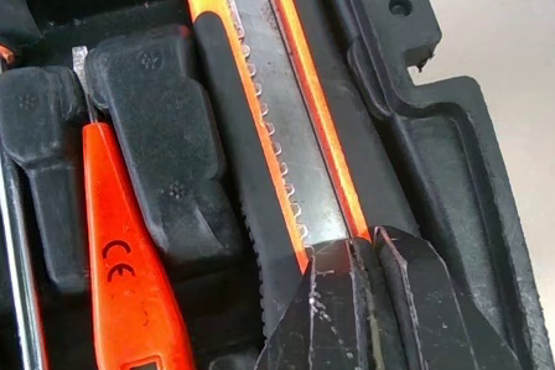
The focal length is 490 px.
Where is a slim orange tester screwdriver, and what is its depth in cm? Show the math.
Pixel: (134, 352)
Edge pixels: (93, 336), (181, 319)
Size in the image = √((181 − 93)² + (336 − 319)²) = 90 px
Real size ≈ 1.6 cm
Distance = focal length × real size ÷ size in the image = 490 × 1.6 ÷ 90 = 8.7 cm
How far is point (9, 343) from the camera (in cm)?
9.9
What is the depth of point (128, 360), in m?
0.092
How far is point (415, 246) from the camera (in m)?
0.090
